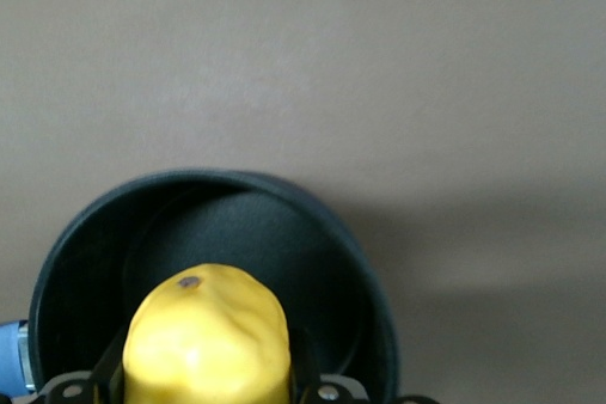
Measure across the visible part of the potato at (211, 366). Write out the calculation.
Physical size ≈ 4.7 cm
Edges: (121, 366), (291, 366)
Size in pixels = 291 − 121 = 170 px
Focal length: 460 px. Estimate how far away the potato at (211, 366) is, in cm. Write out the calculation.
Distance = focal length × physical size ÷ size in pixels = 460 × 4.7 ÷ 170 = 12.7 cm
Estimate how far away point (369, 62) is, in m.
0.265
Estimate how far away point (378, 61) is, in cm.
26.4
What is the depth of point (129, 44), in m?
0.294
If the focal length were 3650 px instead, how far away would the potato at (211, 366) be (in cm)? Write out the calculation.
Distance = focal length × physical size ÷ size in pixels = 3650 × 4.7 ÷ 170 = 100.9 cm
